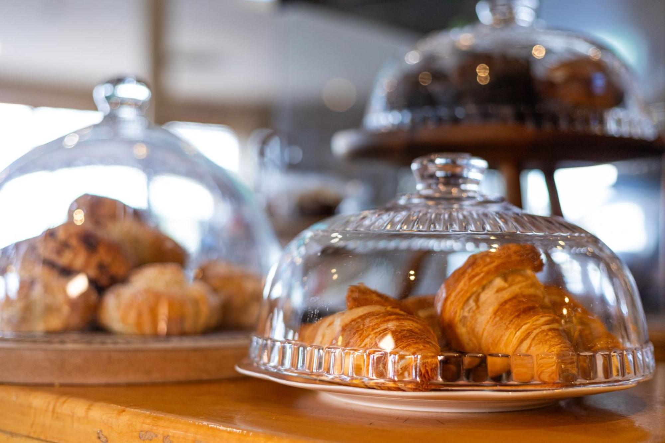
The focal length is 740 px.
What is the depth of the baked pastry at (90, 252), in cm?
69.3
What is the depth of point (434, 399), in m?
0.492
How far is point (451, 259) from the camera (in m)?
0.513
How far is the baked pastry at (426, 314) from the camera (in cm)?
50.5
